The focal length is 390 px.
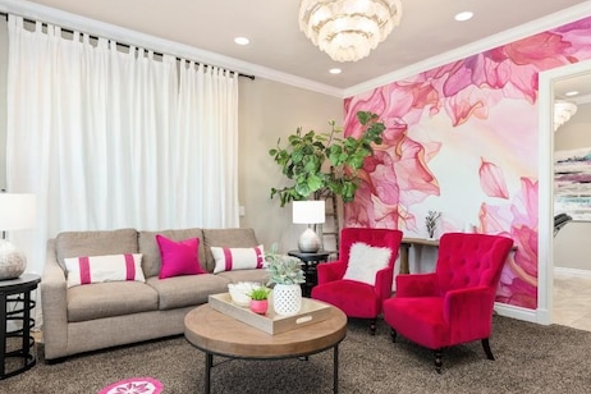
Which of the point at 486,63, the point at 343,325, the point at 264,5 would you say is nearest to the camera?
the point at 343,325

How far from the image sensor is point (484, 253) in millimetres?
3101

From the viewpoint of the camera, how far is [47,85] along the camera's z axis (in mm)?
3585

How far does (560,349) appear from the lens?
3.10 m

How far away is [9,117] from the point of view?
3.40 metres

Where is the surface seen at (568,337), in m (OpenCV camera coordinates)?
(2.38, 1.22, 3.39)

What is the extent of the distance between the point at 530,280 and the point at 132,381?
12.1 feet

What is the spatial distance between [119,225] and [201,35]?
2121 millimetres

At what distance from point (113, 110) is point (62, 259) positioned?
1524 mm

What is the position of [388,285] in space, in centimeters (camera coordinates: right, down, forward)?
(85, 81, 355)

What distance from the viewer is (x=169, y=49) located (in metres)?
4.28

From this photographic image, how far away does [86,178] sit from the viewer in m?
3.77

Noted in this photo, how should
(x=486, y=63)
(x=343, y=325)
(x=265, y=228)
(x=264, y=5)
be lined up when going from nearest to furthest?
(x=343, y=325) → (x=264, y=5) → (x=486, y=63) → (x=265, y=228)

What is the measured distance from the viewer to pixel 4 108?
345 centimetres

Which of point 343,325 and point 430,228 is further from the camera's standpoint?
point 430,228

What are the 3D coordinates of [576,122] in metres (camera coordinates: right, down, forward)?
(4.46, -1.18, 6.24)

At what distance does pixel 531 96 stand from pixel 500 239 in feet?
5.93

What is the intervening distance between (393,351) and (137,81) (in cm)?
356

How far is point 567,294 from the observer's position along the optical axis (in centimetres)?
506

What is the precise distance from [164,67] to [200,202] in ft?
4.98

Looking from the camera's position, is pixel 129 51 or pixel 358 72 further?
pixel 358 72

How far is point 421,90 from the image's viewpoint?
194 inches

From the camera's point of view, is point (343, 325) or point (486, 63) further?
point (486, 63)
